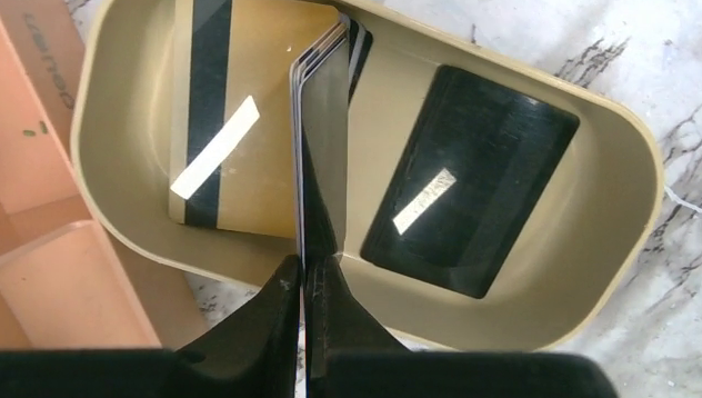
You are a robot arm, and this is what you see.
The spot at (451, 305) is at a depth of 204 mm.
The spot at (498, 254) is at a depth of 204 mm.
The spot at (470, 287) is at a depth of 208 mm.
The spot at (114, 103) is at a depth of 160 mm.
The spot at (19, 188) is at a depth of 191 mm.
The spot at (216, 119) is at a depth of 163 mm.
